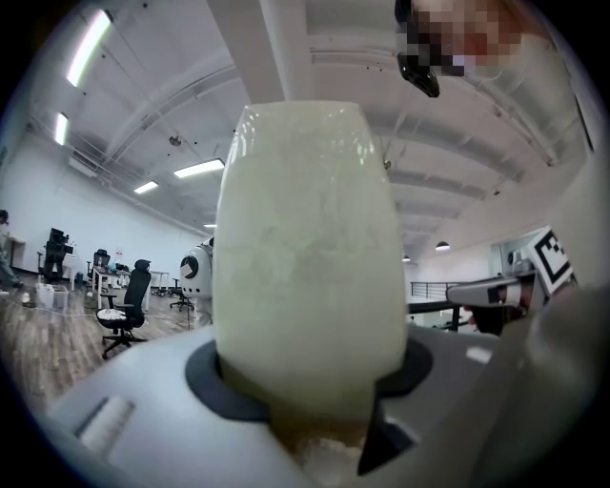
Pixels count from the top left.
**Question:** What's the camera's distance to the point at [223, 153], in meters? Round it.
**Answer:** 2.63

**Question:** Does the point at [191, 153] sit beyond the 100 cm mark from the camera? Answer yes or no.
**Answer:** Yes

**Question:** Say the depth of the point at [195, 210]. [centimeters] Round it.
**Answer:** 515

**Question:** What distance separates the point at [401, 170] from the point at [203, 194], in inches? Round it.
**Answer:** 237

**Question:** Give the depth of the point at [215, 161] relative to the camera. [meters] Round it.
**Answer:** 1.88

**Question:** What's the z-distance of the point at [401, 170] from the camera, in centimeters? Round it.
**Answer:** 293

